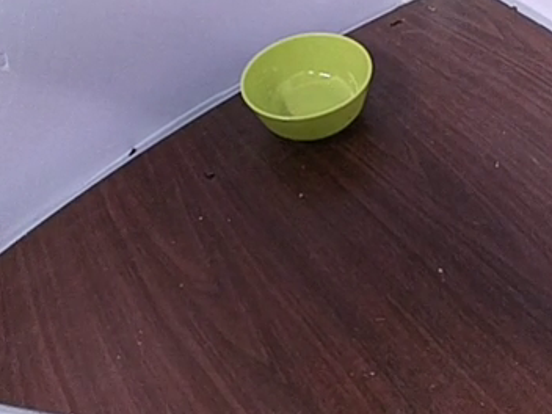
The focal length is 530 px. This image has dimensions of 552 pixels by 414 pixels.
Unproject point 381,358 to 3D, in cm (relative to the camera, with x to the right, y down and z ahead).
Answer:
(6.9, 10.1, 34.0)

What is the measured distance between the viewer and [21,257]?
0.472 meters

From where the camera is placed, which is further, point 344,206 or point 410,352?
point 344,206

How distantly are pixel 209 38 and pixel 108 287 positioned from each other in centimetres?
27.7

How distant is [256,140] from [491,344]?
10.68 inches

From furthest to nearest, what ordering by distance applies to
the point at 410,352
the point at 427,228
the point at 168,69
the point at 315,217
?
the point at 168,69, the point at 315,217, the point at 427,228, the point at 410,352

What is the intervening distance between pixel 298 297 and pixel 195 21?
307mm

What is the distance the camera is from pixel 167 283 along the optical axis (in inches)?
16.36

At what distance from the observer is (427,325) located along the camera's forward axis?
34.5 centimetres

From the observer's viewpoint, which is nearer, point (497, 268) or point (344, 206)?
point (497, 268)

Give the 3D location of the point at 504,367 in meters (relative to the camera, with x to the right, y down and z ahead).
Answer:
(0.147, 0.106, 0.315)

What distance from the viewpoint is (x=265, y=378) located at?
0.351 meters

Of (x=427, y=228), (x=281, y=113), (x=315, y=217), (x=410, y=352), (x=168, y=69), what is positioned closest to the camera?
(x=410, y=352)

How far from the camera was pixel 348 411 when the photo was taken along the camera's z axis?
325 mm

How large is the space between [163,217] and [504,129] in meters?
0.305

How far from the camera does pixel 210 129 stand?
0.506m

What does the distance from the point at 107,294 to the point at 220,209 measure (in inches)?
4.65

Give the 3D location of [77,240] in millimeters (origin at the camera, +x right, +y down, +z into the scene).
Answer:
(-182, 28, 465)

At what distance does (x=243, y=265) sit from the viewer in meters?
0.409

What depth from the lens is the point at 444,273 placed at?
36.5cm

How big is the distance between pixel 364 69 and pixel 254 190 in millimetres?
139

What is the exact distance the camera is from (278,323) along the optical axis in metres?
0.374

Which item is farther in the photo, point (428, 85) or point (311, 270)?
point (428, 85)
